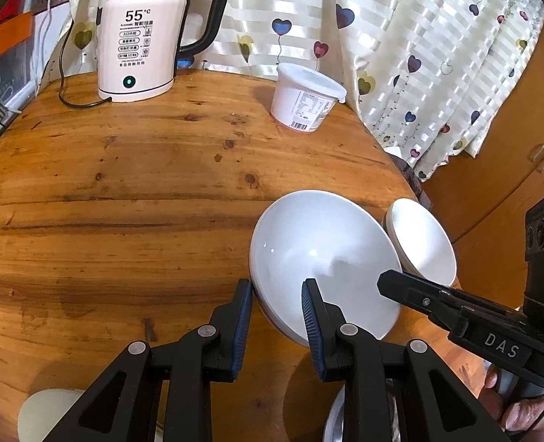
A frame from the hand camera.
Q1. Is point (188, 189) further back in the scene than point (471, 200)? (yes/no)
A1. no

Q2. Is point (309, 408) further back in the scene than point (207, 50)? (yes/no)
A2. no

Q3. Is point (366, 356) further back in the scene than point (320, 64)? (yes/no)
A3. no

